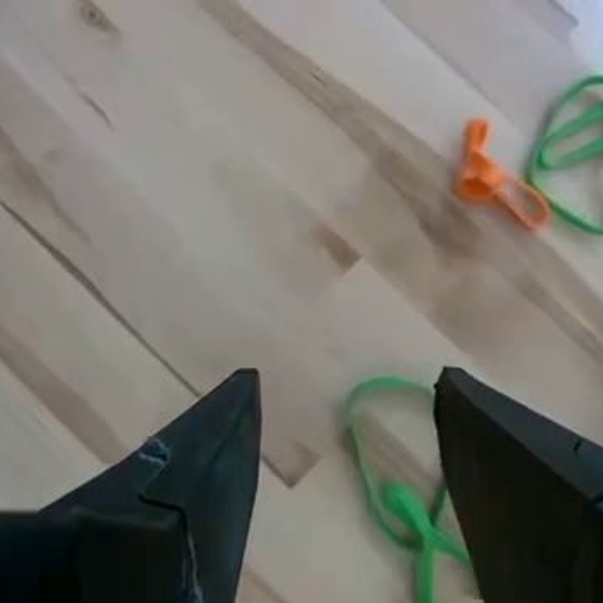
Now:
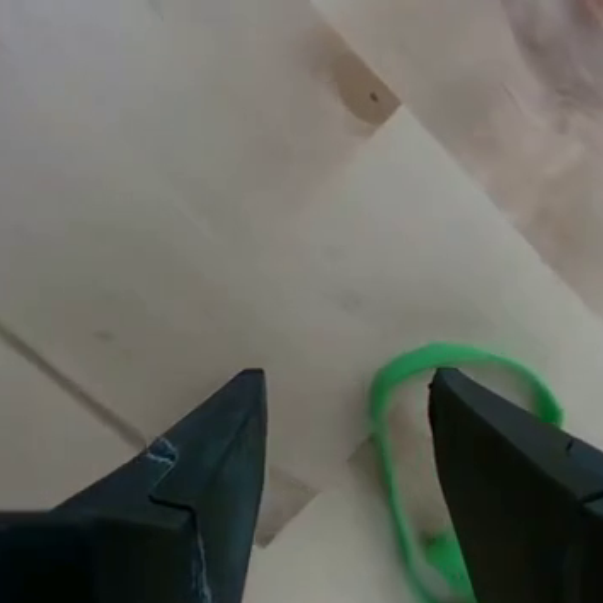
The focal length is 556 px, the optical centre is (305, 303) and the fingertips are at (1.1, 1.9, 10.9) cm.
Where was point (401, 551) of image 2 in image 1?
[368, 499]
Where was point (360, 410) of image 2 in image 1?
[338, 413]
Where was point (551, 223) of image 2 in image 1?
[444, 314]
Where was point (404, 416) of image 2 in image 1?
[371, 417]
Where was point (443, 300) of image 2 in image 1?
[385, 354]
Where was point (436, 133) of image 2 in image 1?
[379, 270]
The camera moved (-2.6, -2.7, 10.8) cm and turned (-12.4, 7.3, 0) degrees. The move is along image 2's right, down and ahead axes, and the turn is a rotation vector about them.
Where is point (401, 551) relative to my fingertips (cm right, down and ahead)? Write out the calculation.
Same point in image 1: (368, 499)
Lens distortion: small
Without the rotation = (368, 499) rotated by (12.4, -7.3, 0) degrees = (295, 371)
Shift in y = 371 - 551 = -180 px
Pixels from centre = 371 - 303 = 68 px
Depth = (focal length × move down - pixels from centre × move ahead) / shift = (556 × (-2.7) - 68 × 10.8) / (-180) = (-1501.2 - 734.4) / (-180) = -2235.6 / (-180) = 12.4 cm
Right of the camera = (x - centre x) × depth / focal length = (401 - 305) × 12.4 / 556 = 2.1 cm
Down from the camera = (y - centre y) × depth / focal length = (551 - 303) × 12.4 / 556 = 5.5 cm
From the fingertips = (right, down, depth) - fingertips = (2.1, 5.5, 12.4) - (1.1, 1.9, 10.9) = (1.0, 3.6, 1.5) cm
Between the fingers? no
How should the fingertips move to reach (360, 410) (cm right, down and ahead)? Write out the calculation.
Same point in image 1: (338, 413)
Lens distortion: small
Without the rotation = (338, 413) rotated by (12.4, -7.3, 0) degrees = (267, 291)
Shift in y = 291 - 410 = -119 px
Pixels from centre = 291 - 303 = -12 px
Depth = (focal length × move down - pixels from centre × move ahead) / shift = (556 × (-2.7) - (-12) × 10.8) / (-119) = (-1501.2 - (-129.6)) / (-119) = -1371.6 / (-119) = 11.5 cm
Right of the camera = (x - centre x) × depth / focal length = (360 - 305) × 11.5 / 556 = 1.1 cm
Down from the camera = (y - centre y) × depth / focal length = (410 - 303) × 11.5 / 556 = 2.2 cm
From the fingertips = (right, down, depth) - fingertips = (1.1, 2.2, 11.5) - (1.1, 1.9, 10.9) = (0.0, 0.3, 0.6) cm
Between the fingers? yes
